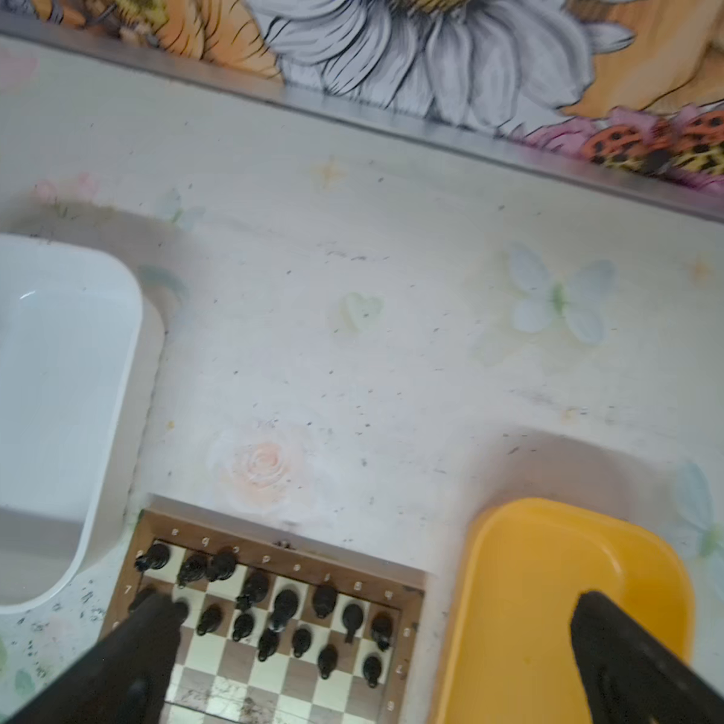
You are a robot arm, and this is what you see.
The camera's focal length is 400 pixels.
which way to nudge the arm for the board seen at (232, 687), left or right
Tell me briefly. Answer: For the board seen at (232, 687), it's left.
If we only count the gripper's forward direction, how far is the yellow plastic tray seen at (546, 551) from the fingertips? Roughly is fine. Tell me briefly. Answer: 185 mm ahead.
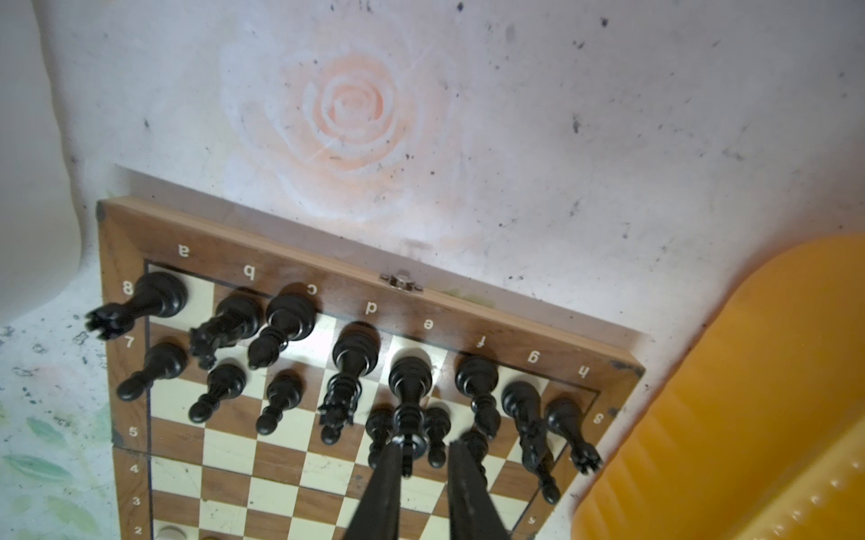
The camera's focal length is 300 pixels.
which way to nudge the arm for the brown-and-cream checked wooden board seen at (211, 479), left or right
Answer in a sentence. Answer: For the brown-and-cream checked wooden board seen at (211, 479), it's left.
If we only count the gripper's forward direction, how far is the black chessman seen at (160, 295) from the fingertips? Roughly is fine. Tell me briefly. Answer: 43 mm ahead.
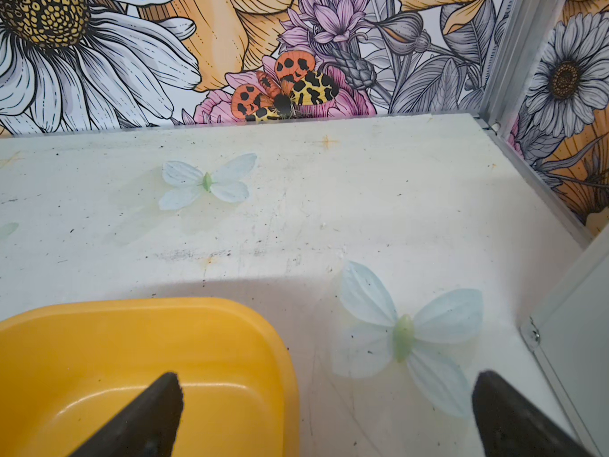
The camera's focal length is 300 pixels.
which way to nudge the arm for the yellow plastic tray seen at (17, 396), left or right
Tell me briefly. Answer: For the yellow plastic tray seen at (17, 396), it's left.
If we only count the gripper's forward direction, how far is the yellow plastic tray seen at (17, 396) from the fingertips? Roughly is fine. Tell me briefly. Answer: 35 mm ahead.
